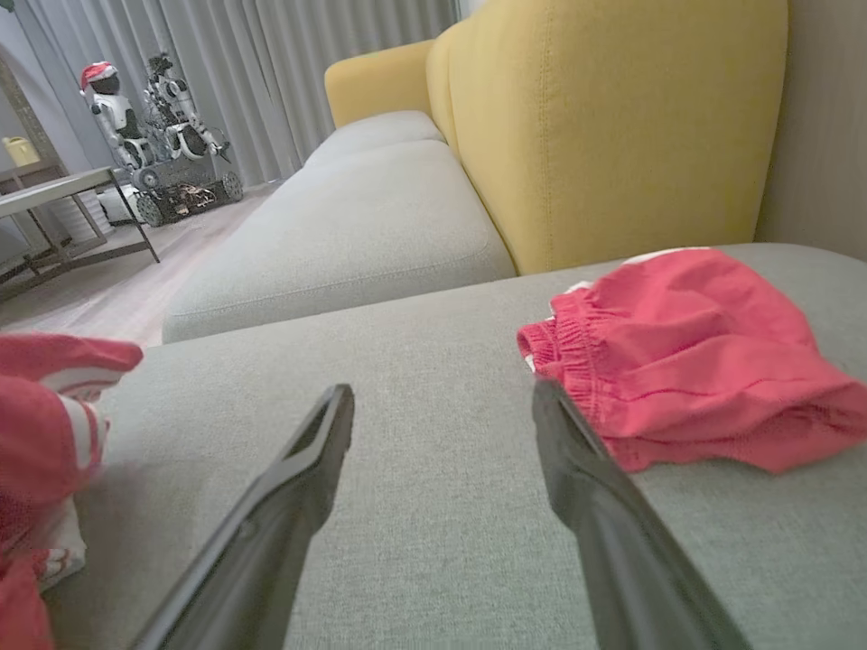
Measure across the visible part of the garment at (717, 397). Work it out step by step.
True size ≈ 14.8 cm
Opposite edges: (607, 275), (784, 470)
Size in the image = √((784 - 607)² + (470 - 275)²) = 263 px
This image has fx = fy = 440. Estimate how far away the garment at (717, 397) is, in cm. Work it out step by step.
Depth = focal length · true size / size in the image = 440 · 14.8 / 263 = 24.8 cm
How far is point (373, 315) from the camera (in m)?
0.449
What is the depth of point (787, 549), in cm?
19.0
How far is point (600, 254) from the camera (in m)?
0.592
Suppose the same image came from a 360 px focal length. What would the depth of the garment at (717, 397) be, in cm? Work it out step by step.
Depth = focal length · true size / size in the image = 360 · 14.8 / 263 = 20.3 cm
